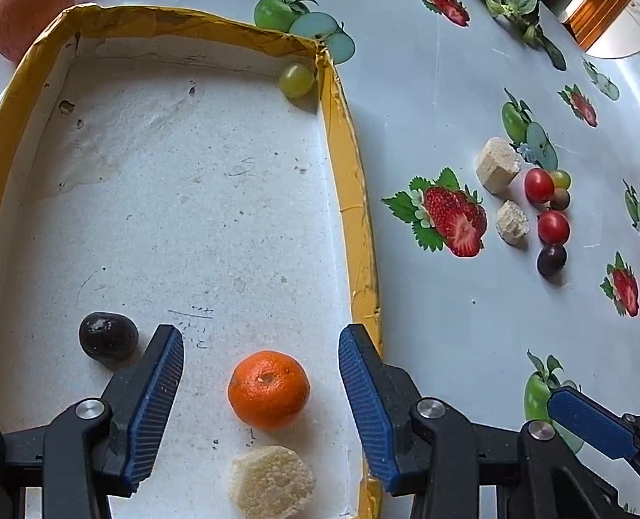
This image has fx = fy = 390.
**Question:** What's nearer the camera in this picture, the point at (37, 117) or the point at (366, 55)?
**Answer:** the point at (37, 117)

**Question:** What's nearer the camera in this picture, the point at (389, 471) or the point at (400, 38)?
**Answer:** the point at (389, 471)

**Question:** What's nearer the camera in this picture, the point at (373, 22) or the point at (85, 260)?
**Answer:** the point at (85, 260)

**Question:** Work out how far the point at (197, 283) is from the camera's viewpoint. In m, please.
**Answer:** 0.190 m

